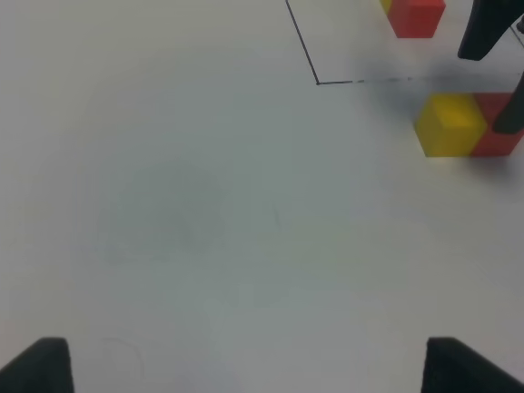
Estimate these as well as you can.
the yellow block located at (x=449, y=126) from gripper fingertips - 39 cm.
